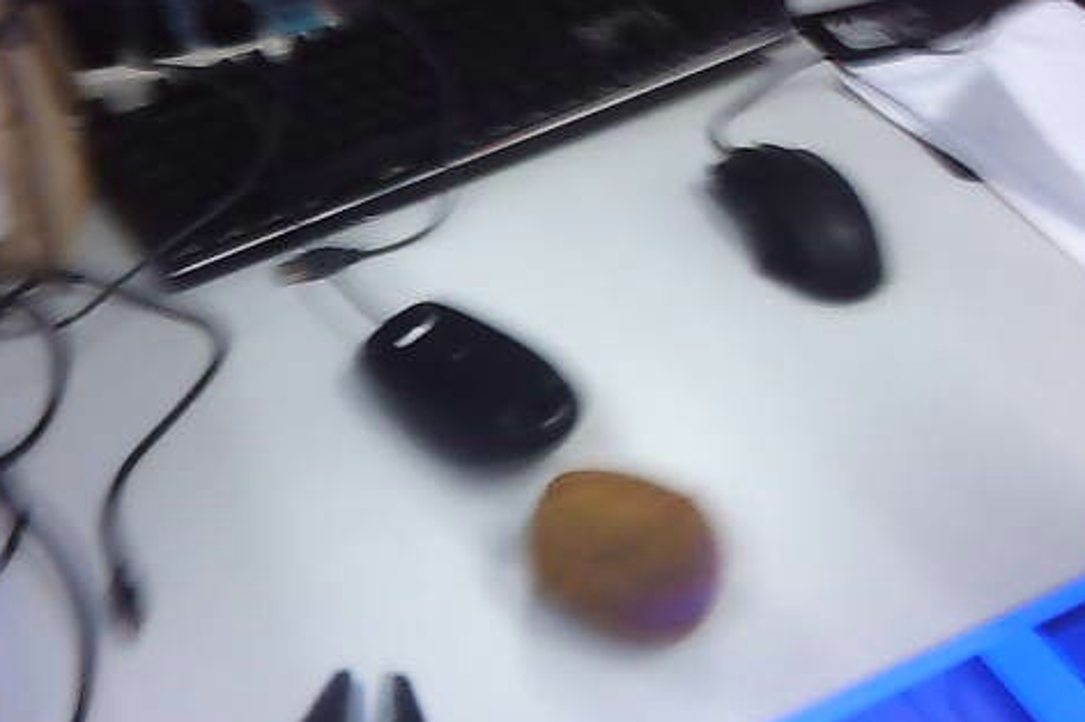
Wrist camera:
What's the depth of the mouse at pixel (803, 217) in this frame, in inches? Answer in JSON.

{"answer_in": 20.1}

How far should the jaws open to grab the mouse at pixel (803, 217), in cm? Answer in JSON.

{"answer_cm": 5.8}

